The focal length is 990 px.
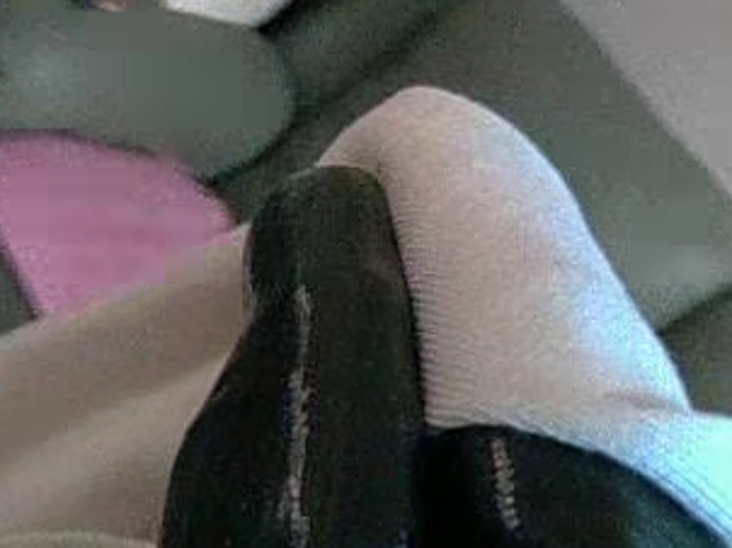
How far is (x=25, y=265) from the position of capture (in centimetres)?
85.5

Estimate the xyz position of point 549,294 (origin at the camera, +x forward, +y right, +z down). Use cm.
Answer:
(7.6, 1.4, 0.1)

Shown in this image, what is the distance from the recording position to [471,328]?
0.073 metres

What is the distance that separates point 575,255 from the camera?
8.3 cm

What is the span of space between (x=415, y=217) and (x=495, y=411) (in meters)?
0.026

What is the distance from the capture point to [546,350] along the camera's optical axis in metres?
0.070

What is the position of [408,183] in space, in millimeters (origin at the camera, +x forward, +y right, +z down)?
(93, 4, -9)

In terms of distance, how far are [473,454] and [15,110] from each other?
946 mm

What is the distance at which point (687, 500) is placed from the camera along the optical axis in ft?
0.210

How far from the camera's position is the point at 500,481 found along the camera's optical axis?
0.203ft

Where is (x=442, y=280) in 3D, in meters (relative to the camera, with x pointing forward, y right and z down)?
(0.079, 0.006, 0.000)

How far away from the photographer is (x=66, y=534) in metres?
0.099

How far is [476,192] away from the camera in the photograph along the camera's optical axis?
0.292ft

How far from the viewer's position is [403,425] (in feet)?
0.213
